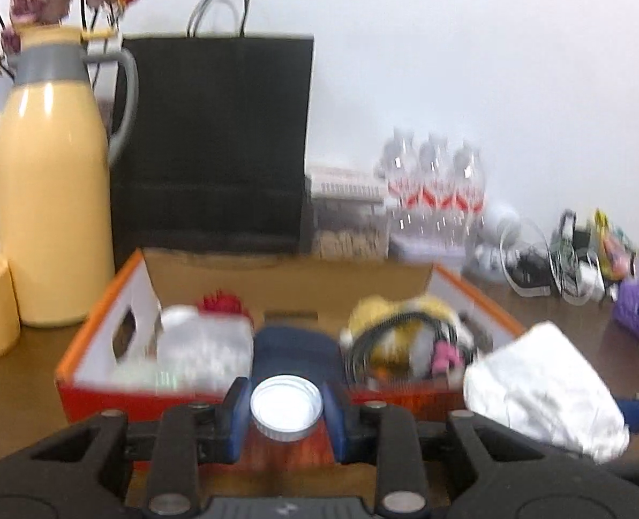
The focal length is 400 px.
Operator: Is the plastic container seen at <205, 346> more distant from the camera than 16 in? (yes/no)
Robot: no
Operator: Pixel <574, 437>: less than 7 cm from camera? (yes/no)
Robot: no
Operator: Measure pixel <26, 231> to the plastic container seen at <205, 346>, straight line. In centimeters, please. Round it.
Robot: 23 cm
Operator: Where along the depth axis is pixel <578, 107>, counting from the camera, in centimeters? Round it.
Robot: 65 cm
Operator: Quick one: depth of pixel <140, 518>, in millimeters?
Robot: 51 mm
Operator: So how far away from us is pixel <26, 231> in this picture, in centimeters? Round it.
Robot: 31 cm
